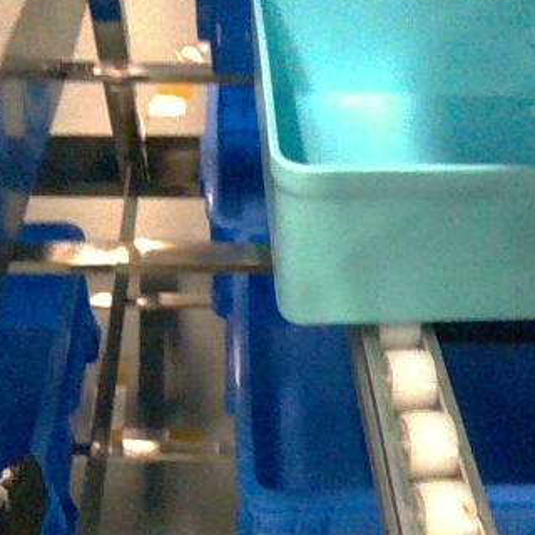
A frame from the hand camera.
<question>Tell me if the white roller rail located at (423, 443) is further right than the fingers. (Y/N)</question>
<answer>Y</answer>
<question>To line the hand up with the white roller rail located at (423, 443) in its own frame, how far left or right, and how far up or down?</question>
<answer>right 2.3 in, down 4.9 in</answer>
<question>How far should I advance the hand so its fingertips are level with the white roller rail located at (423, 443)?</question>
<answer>6.0 in</answer>
